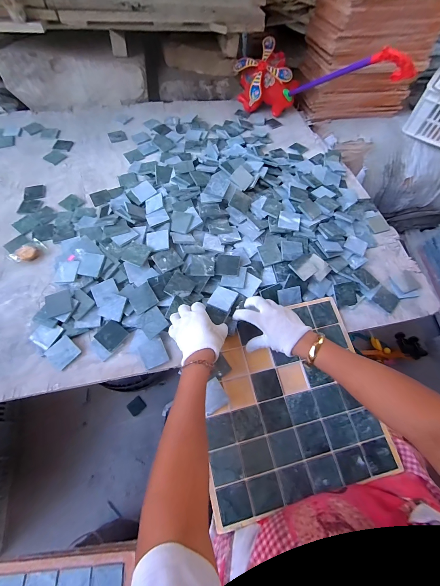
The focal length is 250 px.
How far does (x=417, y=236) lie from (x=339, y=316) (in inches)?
40.96

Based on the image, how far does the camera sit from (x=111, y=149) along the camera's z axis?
2.629 feet

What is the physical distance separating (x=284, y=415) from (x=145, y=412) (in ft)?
2.063

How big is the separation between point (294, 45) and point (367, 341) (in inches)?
55.50

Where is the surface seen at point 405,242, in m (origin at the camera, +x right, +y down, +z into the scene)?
(0.883, -0.242, 1.190)

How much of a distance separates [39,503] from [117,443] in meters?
0.252

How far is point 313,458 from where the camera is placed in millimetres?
423

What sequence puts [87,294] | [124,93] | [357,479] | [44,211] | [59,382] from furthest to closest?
1. [124,93]
2. [44,211]
3. [87,294]
4. [59,382]
5. [357,479]

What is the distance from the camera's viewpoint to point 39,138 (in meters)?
0.816

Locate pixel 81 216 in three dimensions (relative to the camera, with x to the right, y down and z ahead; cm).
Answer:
(-36.7, -20.3, 66.0)

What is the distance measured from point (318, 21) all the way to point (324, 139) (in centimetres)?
36.4

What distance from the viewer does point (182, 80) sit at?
37.75 inches

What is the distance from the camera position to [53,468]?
0.807 metres

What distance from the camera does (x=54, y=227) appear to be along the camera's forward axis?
2.114ft

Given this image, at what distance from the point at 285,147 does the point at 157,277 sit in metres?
0.647

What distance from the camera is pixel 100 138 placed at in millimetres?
820

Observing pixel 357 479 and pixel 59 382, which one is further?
pixel 59 382

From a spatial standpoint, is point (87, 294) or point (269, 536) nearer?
point (269, 536)

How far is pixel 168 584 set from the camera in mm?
218

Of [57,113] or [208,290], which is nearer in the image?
[208,290]

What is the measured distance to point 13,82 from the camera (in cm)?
83.2

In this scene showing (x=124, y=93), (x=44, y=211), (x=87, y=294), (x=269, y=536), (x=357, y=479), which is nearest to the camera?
(x=269, y=536)

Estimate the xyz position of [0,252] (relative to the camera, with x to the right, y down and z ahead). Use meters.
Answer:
(-0.532, -0.098, 0.604)
